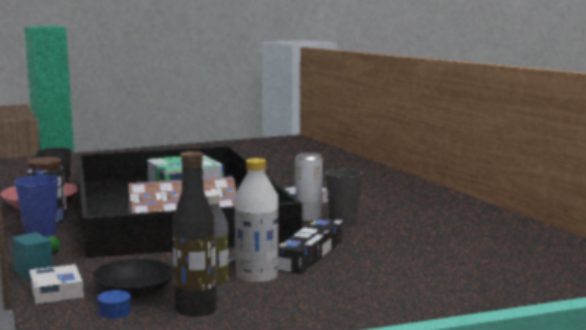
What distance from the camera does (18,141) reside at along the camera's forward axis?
7.857ft

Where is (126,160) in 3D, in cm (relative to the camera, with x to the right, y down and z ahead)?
(-42.4, -1.1, 182.8)

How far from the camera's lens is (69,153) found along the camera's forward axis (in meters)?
1.69

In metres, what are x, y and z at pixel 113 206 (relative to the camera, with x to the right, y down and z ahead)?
(-0.398, 0.092, 1.585)

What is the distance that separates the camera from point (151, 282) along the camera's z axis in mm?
1138

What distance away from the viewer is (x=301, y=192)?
58.26 inches

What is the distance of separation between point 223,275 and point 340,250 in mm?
291

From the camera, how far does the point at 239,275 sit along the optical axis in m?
1.18

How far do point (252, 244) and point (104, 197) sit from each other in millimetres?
633

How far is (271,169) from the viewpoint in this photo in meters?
1.98

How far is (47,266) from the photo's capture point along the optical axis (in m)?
1.16

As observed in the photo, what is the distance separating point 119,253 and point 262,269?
0.28 m

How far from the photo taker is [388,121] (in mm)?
2001

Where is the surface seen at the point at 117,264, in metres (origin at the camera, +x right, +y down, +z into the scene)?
(-0.283, 0.163, 1.155)

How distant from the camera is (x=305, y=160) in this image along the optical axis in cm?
146.2
